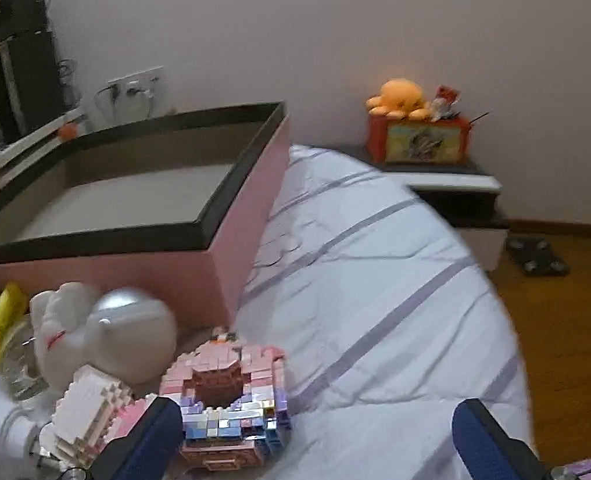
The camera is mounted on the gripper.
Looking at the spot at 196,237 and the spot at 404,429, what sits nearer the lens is the spot at 404,429.
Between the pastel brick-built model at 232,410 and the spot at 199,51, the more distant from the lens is the spot at 199,51.
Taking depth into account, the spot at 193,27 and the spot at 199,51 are 10 centimeters apart.
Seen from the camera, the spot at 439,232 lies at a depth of 23 centimeters.
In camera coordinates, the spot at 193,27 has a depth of 107 centimeters.
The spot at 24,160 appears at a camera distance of 88 centimeters.
